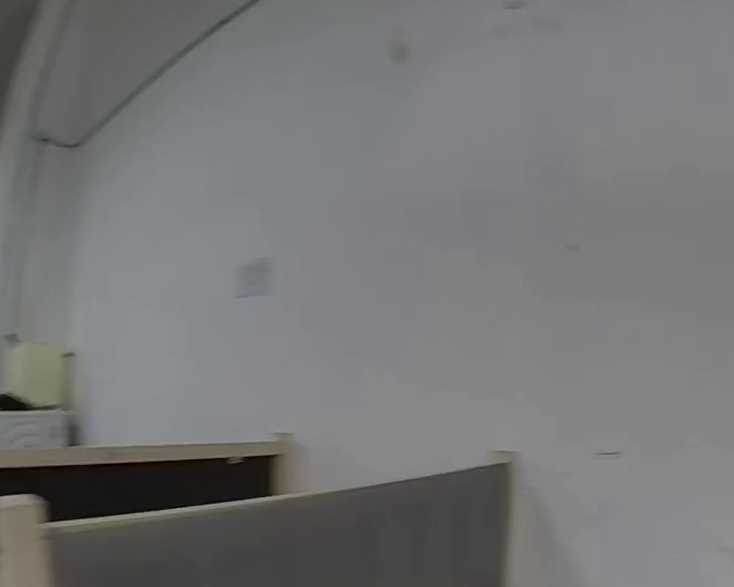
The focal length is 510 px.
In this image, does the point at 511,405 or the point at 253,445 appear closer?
the point at 511,405

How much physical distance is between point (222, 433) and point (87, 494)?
0.905 meters

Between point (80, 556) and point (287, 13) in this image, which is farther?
point (287, 13)

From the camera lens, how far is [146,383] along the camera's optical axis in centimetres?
251.2

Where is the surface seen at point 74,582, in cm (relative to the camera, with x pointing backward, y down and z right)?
(-38.8, 26.2, -29.2)

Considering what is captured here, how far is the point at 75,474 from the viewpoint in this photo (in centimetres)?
114.5

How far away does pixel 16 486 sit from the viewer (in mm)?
1020

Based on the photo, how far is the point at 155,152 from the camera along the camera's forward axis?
9.471ft

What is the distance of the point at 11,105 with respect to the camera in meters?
3.908

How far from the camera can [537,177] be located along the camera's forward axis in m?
1.413

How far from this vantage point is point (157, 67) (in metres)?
3.151

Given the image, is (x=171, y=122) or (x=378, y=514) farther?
(x=171, y=122)

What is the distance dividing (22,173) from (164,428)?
114.46 inches

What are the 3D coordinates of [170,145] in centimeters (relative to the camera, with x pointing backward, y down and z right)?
(-277.9, -88.7, -110.6)

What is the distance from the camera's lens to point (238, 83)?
247.3cm

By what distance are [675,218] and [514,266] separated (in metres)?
0.461

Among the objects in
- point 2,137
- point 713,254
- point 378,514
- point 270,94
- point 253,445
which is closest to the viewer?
point 378,514

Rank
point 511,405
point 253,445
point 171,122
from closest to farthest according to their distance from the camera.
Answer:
point 511,405, point 253,445, point 171,122

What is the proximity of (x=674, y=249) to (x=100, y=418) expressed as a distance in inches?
120.52

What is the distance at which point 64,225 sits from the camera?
3.692 meters

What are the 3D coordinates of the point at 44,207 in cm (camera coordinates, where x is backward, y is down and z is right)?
(-377.2, -85.2, -266.4)

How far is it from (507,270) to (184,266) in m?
1.649

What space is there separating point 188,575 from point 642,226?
126.3 centimetres
